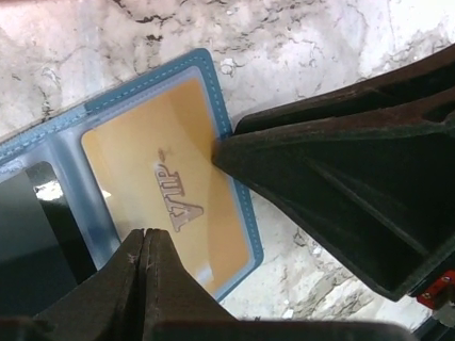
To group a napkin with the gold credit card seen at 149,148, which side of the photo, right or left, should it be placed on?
Left
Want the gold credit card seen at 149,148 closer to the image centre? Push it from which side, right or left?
Left
